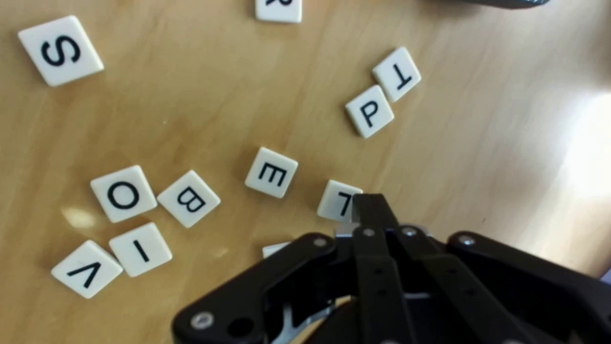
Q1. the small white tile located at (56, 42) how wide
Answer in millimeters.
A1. 19 mm

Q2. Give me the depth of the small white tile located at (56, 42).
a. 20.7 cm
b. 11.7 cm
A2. b

